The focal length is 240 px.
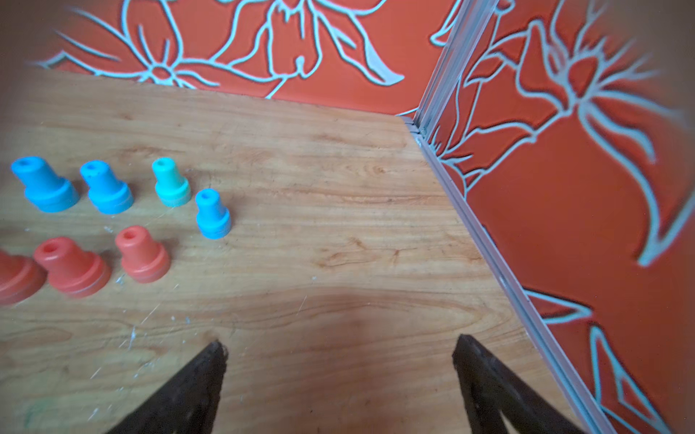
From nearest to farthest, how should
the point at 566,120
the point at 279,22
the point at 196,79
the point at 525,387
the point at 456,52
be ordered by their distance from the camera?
the point at 525,387 < the point at 566,120 < the point at 279,22 < the point at 196,79 < the point at 456,52

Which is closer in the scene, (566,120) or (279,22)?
(566,120)

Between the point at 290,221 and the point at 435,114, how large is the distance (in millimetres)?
391

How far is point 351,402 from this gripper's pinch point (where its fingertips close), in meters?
0.093

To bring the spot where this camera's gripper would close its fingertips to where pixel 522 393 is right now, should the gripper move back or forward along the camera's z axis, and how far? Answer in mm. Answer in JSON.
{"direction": "back", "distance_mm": 30}

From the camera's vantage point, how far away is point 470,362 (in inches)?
3.33

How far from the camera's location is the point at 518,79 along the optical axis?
12.93 inches

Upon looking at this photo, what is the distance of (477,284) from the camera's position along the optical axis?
24.4 cm

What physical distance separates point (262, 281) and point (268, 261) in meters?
0.018

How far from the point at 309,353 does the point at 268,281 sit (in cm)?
6.1

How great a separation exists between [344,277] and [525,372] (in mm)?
162

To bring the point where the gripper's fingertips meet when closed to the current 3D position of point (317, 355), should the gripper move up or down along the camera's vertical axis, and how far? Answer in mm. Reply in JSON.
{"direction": "down", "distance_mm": 45}

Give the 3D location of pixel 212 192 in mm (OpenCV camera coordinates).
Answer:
(-102, -14, 195)

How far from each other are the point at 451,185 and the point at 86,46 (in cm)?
57.7

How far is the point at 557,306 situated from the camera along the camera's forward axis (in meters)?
0.279

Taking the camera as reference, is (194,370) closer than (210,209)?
Yes

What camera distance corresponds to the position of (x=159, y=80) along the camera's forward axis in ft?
1.233

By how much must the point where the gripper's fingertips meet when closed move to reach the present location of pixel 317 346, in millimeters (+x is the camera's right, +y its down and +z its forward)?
(-17, 41, 81)

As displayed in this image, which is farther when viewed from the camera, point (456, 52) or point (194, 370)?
point (456, 52)

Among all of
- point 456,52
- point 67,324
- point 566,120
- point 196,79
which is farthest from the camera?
point 456,52

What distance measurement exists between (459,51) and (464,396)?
19.01 inches

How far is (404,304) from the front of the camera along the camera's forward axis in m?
0.213

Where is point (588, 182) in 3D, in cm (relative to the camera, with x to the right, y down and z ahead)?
(25.9, -2.8, 25.4)

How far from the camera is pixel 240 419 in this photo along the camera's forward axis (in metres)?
0.143

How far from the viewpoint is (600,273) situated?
0.797 ft

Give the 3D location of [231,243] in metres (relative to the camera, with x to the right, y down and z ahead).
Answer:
(-0.096, 0.026, 0.215)

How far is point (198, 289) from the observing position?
18.5 cm
